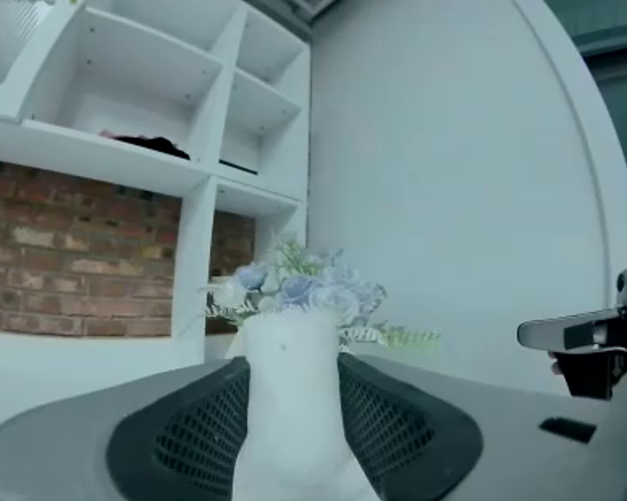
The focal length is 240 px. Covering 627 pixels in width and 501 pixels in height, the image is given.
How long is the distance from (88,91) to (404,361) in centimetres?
127.5

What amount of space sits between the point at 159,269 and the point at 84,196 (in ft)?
1.019

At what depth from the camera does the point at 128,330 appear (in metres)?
0.583

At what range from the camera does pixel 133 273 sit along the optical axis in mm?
604

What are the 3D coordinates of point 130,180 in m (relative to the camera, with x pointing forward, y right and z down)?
(0.511, -0.471, -0.180)

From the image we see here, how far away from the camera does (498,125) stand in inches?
24.09

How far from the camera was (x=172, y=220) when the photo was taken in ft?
2.276

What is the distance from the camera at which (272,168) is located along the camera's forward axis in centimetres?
80.9

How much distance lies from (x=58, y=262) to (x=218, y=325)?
53.7 centimetres

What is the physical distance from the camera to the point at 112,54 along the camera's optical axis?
393 mm

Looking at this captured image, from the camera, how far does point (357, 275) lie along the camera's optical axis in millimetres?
241

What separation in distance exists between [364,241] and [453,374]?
533mm

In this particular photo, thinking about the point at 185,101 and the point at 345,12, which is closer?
the point at 185,101

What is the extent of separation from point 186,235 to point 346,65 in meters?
1.148

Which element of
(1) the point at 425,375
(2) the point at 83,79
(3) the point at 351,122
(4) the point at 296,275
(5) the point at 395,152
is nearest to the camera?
(1) the point at 425,375

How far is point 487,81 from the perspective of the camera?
624 mm

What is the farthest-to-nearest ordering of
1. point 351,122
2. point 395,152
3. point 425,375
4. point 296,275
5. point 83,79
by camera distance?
point 351,122 → point 395,152 → point 83,79 → point 296,275 → point 425,375

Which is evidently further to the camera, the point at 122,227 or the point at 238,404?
the point at 122,227

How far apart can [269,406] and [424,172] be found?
2.809 feet

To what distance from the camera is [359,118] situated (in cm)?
98.7

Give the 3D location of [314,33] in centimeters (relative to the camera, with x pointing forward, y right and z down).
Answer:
(127.8, 4.4, -143.3)

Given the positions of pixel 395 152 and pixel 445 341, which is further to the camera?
pixel 395 152

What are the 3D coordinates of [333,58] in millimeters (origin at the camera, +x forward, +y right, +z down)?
(1134, 137, -1054)
